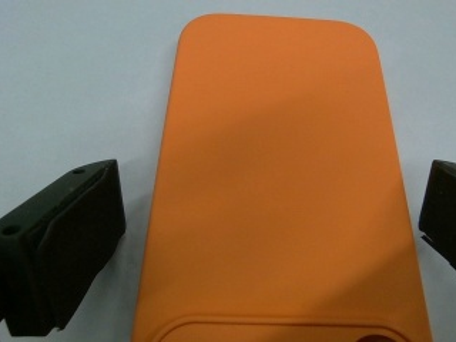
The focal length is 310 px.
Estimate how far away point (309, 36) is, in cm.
11.8
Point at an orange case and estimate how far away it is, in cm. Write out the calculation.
Position in the image: (280, 262)
Endpoints: (157, 178), (401, 178)
Size in pixels = 401 - 157 = 244 px
Real size ≈ 7.3 cm
Depth = focal length * real size / size in pixels = 310 * 7.3 / 244 = 9.3 cm
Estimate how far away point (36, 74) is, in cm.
11.7
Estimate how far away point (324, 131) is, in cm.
10.2
